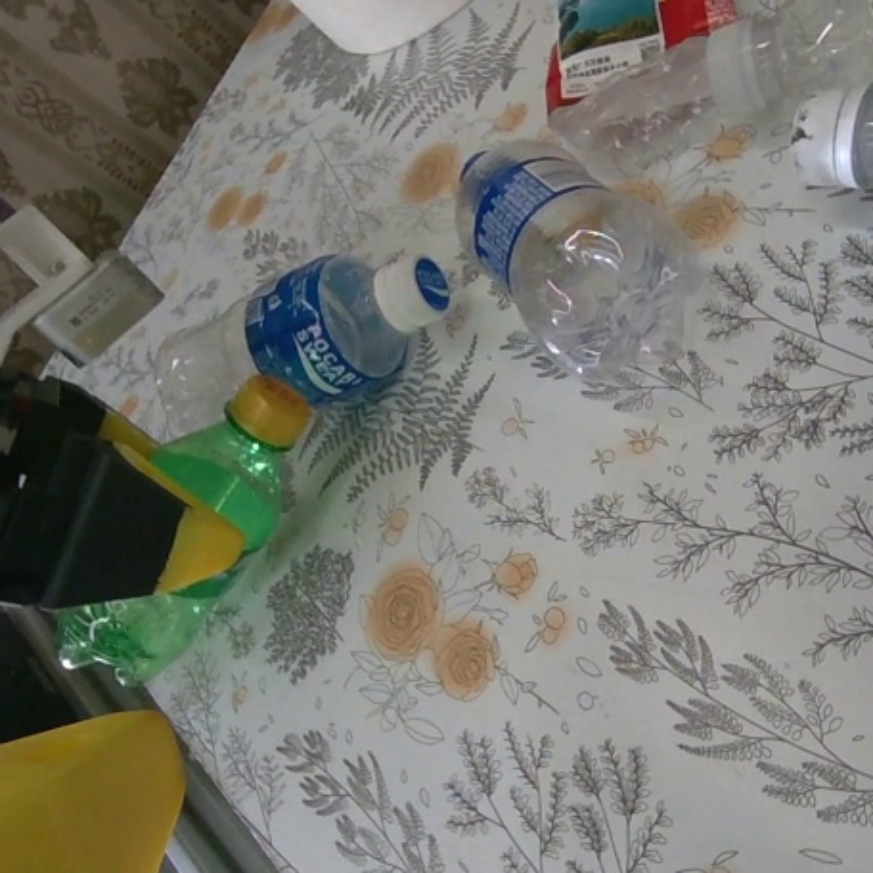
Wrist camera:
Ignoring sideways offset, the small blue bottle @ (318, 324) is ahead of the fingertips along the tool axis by twenty-five centimetres.
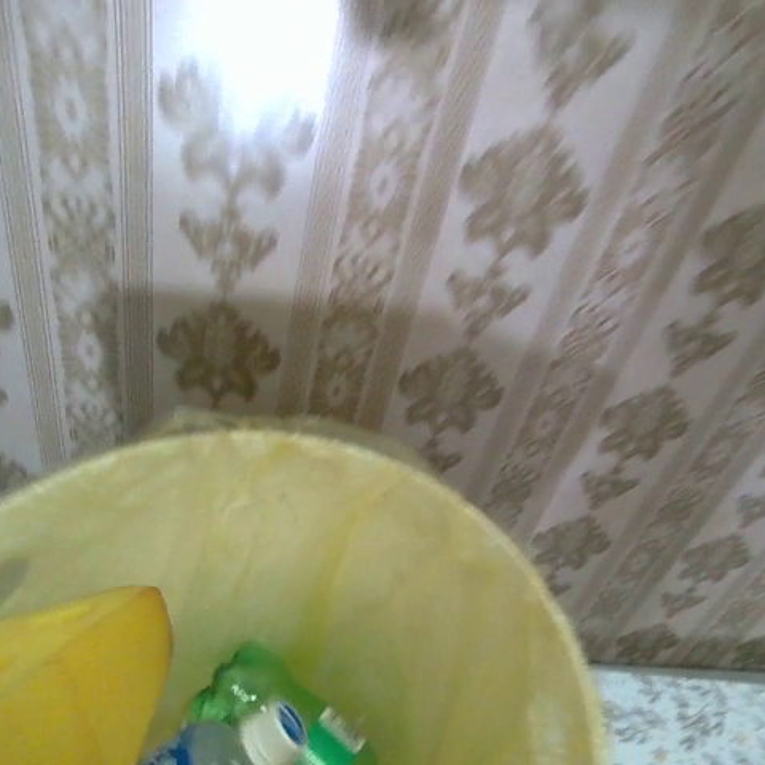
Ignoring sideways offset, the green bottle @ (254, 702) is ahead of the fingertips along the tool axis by eighteen centimetres.
